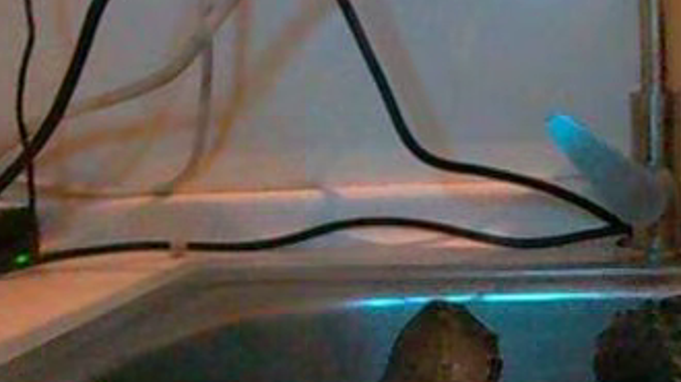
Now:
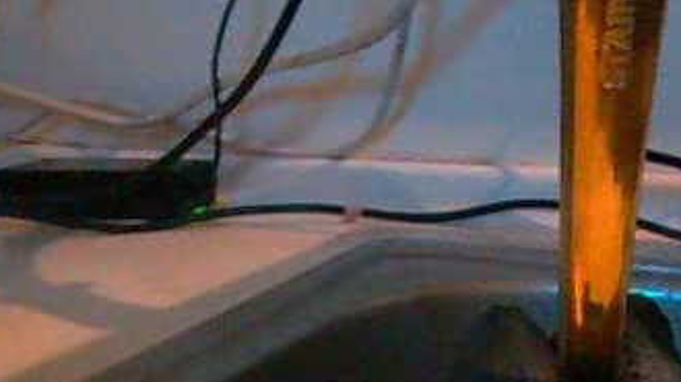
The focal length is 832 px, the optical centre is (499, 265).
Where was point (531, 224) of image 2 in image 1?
[356, 242]
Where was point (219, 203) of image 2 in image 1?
[43, 249]
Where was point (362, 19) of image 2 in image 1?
[169, 54]
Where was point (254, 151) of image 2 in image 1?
[77, 194]
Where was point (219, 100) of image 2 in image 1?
[26, 145]
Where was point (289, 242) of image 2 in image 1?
[109, 282]
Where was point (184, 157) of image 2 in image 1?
out of view
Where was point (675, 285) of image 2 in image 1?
[487, 289]
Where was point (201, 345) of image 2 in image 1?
out of view
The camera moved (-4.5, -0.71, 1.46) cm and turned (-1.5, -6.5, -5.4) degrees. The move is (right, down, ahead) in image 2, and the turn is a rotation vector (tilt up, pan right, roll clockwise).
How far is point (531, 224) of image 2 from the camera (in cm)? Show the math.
Match in image 1: (356, 242)
Lens distortion: small
With the camera's turn undone = (356, 242) rotated by (1.5, 6.5, 5.4) degrees = (455, 212)
Shift in x = 455 − 531 = -76 px
Pixels from centre = 455 − 499 = -44 px
Depth = (focal length × move right − pixels from centre × move ahead) / shift = (832 × (-4.5) − (-44) × 1.46) / (-76) = (-3744 − (-64.24)) / (-76) = -3679.76 / (-76) = 48.4 cm
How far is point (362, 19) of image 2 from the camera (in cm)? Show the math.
Match in image 1: (169, 54)
Lens distortion: small
With the camera's turn undone = (169, 54) rotated by (1.5, 6.5, 5.4) degrees = (293, 14)
Shift in x = 293 − 362 = -69 px
Pixels from centre = 293 − 499 = -206 px
Depth = (focal length × move right − pixels from centre × move ahead) / shift = (832 × (-4.5) − (-206) × 1.46) / (-69) = (-3744 − (-300.76)) / (-69) = -3443.24 / (-69) = 49.9 cm
